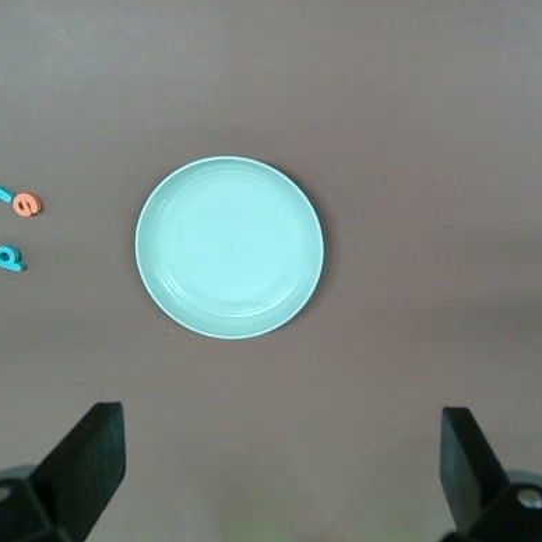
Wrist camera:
Query: What does the round mint-green plate measure across? Use centimeters. Digits only.
Result: 19.8
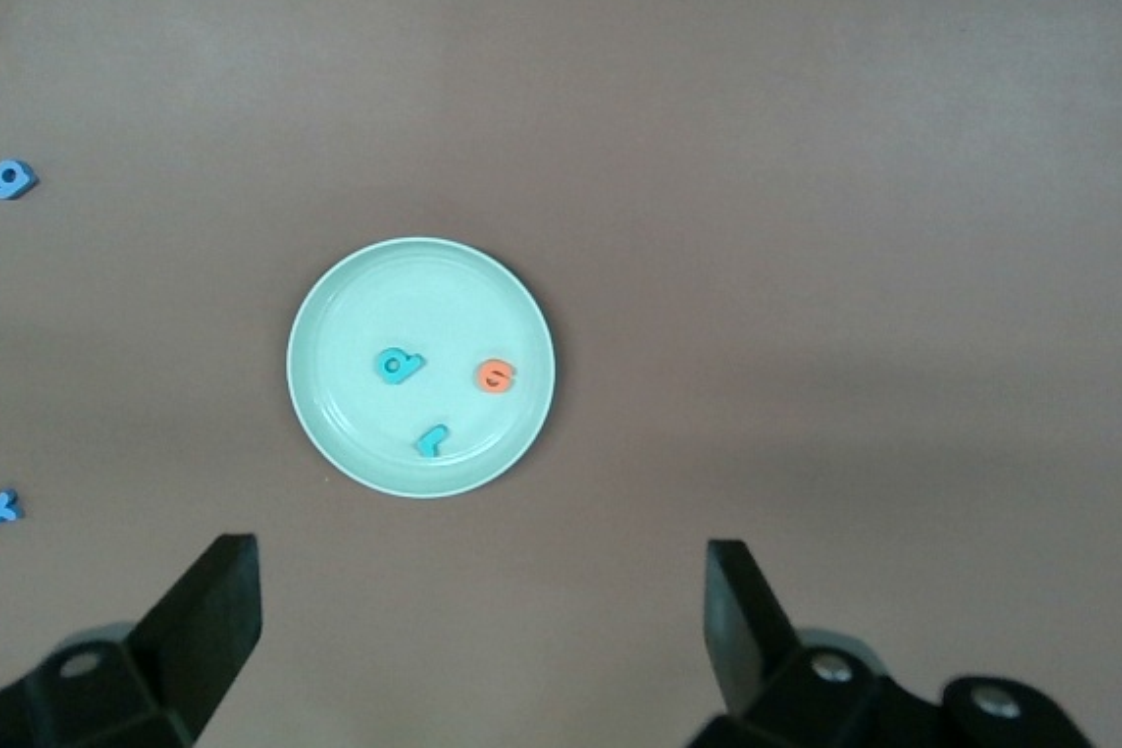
Query: What does the plate at (420, 346) measure across? Use centimeters. Digits only.
Result: 19.8
